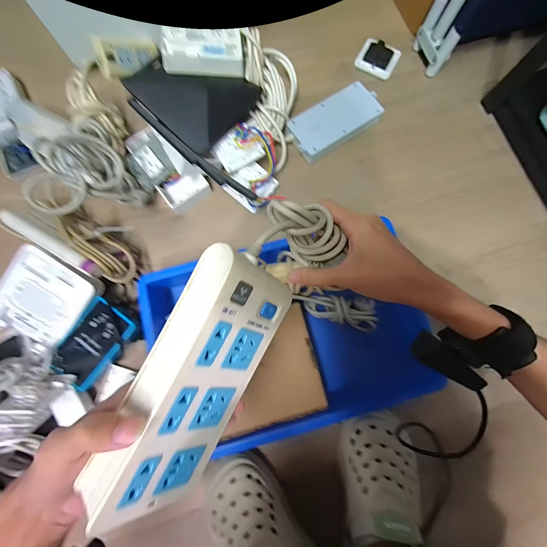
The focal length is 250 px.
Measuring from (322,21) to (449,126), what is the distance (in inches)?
16.28

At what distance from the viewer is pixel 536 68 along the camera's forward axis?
0.451 meters

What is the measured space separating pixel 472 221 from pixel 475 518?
0.522 meters

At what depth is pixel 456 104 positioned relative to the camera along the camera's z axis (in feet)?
1.821

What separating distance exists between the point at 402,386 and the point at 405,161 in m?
0.450

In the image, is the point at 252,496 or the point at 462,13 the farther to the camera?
the point at 462,13

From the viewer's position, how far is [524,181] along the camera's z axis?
0.513 meters

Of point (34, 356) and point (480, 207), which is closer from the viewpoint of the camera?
point (34, 356)

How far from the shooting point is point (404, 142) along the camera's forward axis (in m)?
0.537

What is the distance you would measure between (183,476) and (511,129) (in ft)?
2.647

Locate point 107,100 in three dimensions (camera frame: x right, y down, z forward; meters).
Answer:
(-0.377, -0.393, 0.564)

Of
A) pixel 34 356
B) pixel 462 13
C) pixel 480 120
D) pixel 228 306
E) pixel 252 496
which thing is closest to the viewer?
pixel 228 306

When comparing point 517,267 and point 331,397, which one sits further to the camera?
point 517,267

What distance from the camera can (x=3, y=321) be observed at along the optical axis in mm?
423

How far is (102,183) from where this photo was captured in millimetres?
450

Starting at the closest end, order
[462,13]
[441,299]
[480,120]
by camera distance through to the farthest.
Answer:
1. [441,299]
2. [462,13]
3. [480,120]

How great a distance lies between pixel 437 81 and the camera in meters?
0.563

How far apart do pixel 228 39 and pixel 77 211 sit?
431mm

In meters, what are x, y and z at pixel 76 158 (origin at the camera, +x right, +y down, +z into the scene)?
(-0.330, -0.193, 0.416)

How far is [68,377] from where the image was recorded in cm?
39.3

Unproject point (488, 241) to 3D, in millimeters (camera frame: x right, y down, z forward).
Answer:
(425, -64, 491)

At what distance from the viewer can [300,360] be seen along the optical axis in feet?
1.274

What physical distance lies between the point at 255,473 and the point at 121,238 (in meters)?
0.465
